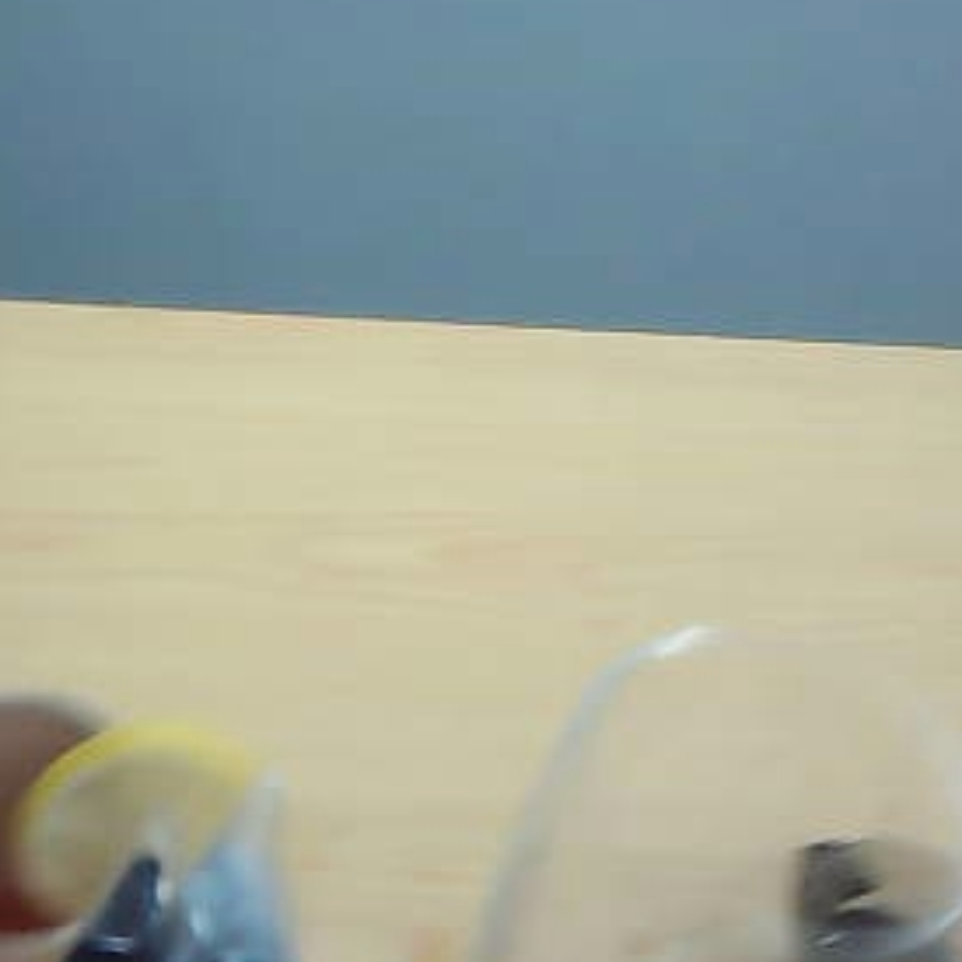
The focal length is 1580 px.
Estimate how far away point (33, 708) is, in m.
0.394
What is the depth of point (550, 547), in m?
0.638
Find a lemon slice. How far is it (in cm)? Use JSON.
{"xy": [148, 788], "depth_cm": 35.8}
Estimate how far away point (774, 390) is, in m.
0.775
